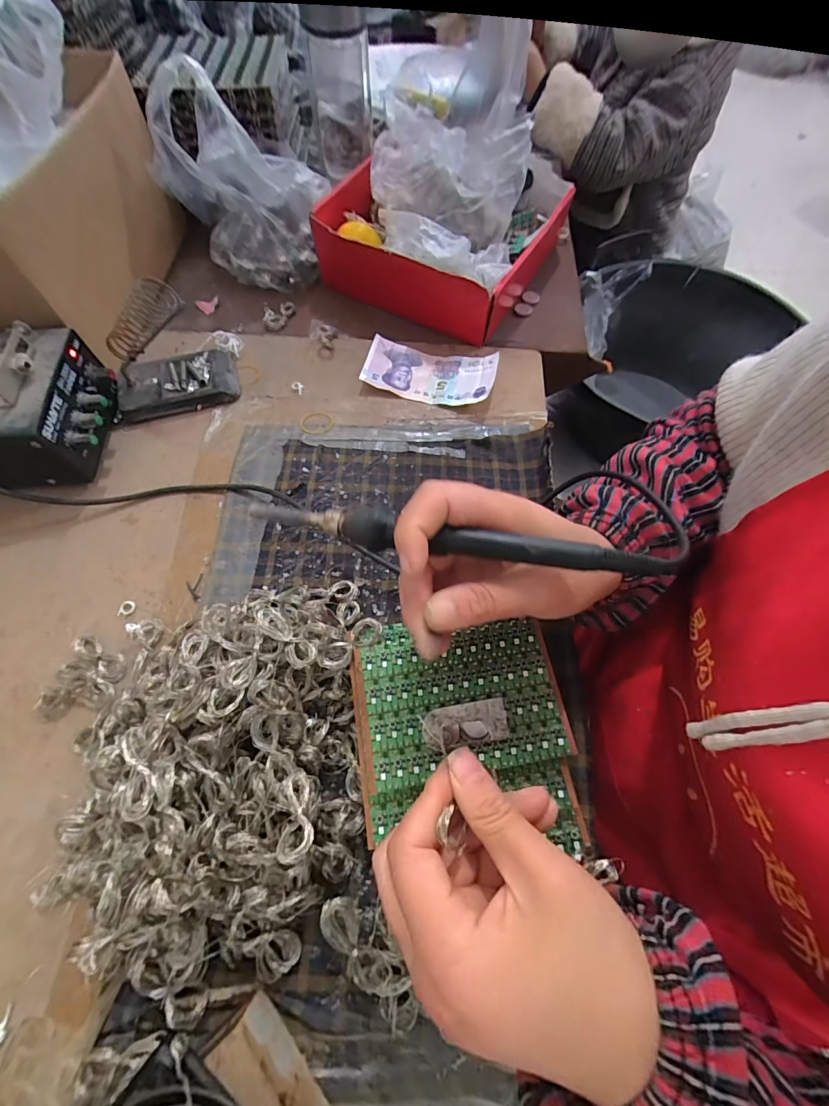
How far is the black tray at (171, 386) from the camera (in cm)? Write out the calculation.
Endpoints: (118, 397), (238, 375)
Real span ≈ 12.1 cm
Span in the image = sqrt((238 - 118)^2 + (397 - 375)^2) = 122 px
Focal length ≈ 410 px
Depth = focal length * real span / span in the image = 410 * 12.1 / 122 = 40.7 cm
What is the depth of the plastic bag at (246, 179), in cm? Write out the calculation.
Endpoints: (146, 106), (317, 261)
Real span ≈ 24.2 cm
Span in the image = sqrt((317 - 146)^2 + (261 - 106)^2) = 231 px
Depth = focal length * real span / span in the image = 410 * 24.2 / 231 = 43.0 cm
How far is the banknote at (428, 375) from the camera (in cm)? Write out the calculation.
Endpoints: (363, 363), (494, 383)
Real span ≈ 13.4 cm
Span in the image = sqrt((494 - 363)^2 + (383 - 363)^2) = 133 px
Depth = focal length * real span / span in the image = 410 * 13.4 / 133 = 41.3 cm
